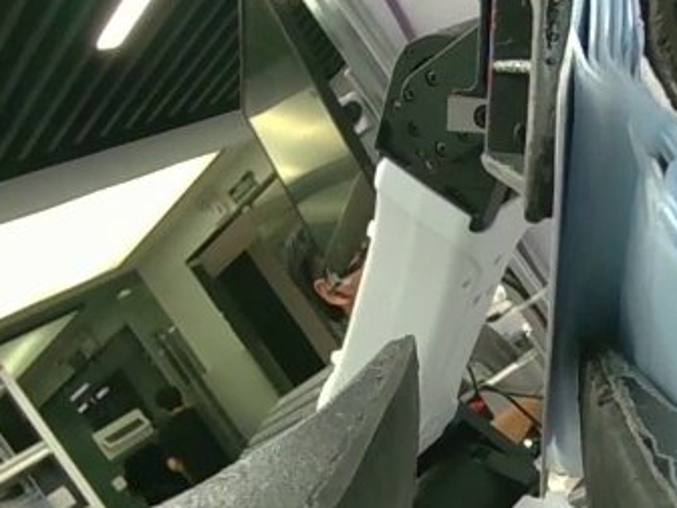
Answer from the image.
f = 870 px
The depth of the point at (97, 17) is 3.65 meters.
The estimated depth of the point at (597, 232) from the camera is 0.12 meters.
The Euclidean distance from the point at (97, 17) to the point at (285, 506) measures 3.80 meters.
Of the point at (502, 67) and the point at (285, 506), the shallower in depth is the point at (285, 506).
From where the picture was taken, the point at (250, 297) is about 4.91 meters away.
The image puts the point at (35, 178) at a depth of 4.44 meters.
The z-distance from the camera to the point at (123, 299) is 5.00 meters.
